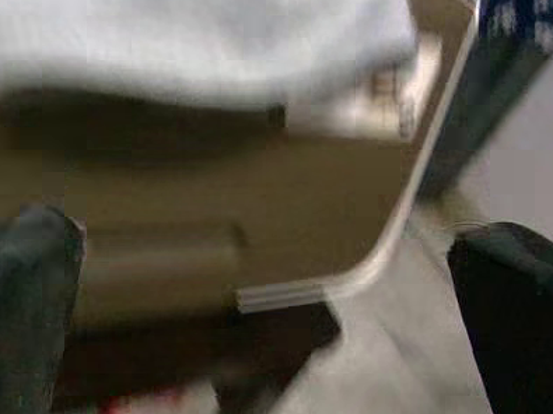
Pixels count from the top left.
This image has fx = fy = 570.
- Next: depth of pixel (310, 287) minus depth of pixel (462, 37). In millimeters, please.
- 66 millimetres
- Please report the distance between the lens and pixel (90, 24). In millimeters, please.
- 184 millimetres
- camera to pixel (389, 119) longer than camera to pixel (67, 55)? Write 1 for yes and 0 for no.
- 1
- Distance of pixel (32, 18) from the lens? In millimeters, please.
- 182 millimetres
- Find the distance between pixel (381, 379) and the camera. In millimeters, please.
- 1043 millimetres
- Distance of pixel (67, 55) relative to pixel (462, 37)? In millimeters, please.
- 241 millimetres
